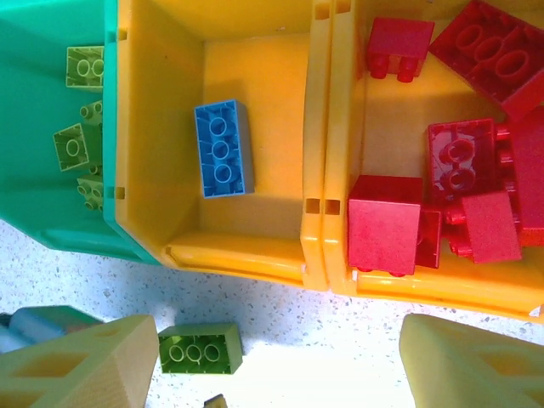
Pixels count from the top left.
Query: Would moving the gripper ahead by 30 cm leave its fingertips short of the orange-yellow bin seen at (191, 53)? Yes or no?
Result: no
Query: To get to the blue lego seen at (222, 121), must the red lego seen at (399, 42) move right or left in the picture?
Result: left
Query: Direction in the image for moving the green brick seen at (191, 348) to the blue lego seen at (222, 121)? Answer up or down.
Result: up
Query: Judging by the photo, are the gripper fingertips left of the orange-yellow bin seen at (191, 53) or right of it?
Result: right
